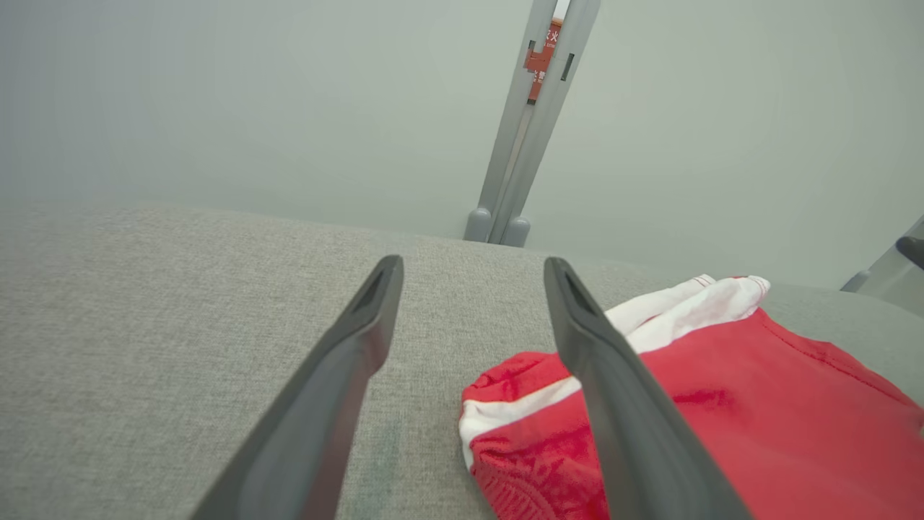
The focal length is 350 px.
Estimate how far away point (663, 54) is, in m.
0.469
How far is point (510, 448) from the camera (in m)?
0.121
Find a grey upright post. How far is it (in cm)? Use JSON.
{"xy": [535, 126], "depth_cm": 52.3}
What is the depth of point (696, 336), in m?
0.203
